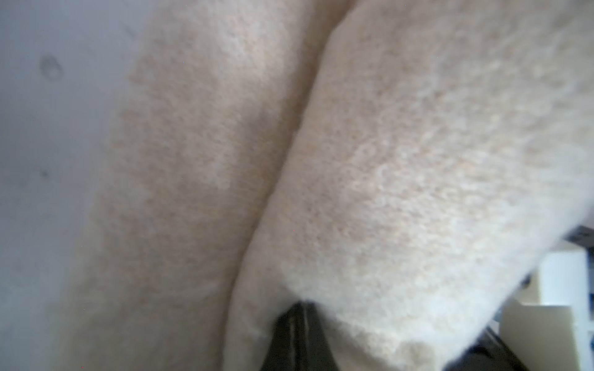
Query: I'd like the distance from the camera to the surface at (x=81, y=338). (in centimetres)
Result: Somewhere near 6.7 centimetres.
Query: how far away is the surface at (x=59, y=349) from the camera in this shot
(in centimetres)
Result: Estimated at 6.4 centimetres.
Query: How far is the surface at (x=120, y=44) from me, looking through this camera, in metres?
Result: I'd say 0.065 metres.
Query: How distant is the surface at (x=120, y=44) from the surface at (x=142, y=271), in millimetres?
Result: It comes to 71 millimetres.
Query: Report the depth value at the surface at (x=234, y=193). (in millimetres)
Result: It's 91 millimetres away.
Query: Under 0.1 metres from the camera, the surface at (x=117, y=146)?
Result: Yes
